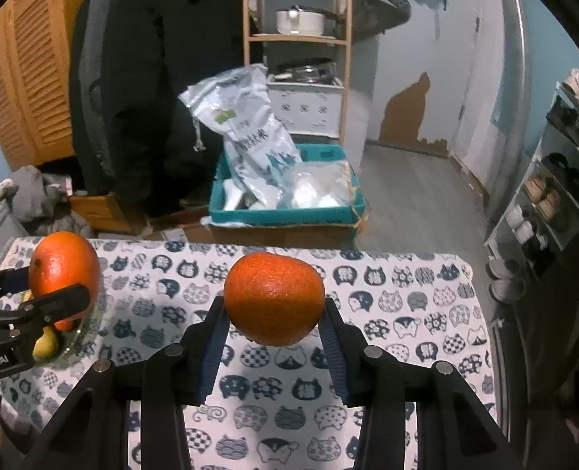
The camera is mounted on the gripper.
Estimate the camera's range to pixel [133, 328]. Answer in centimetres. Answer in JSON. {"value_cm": 29.7}
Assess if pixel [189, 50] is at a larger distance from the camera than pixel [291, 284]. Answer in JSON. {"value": true}
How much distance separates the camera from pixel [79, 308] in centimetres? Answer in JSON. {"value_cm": 11.0}
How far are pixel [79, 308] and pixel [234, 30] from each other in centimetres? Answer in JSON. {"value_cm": 79.2}
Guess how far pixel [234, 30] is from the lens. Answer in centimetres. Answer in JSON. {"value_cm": 54.5}
